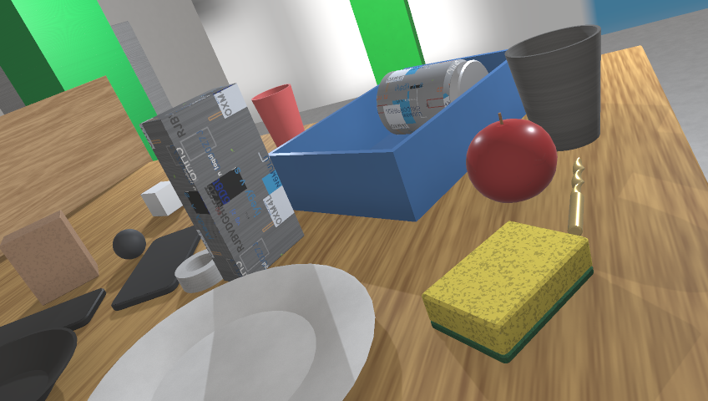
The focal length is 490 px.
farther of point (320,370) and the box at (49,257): box at (49,257)
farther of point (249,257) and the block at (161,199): block at (161,199)
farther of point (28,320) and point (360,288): point (28,320)
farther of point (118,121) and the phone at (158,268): point (118,121)
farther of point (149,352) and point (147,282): point (147,282)
